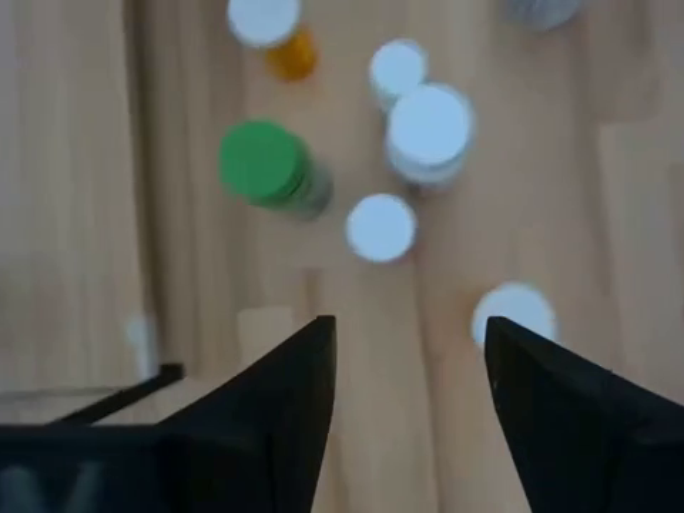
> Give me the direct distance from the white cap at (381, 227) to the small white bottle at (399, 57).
Around 102 millimetres, point to point.
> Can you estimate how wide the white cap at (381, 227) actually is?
About 39 millimetres, judging by the image.
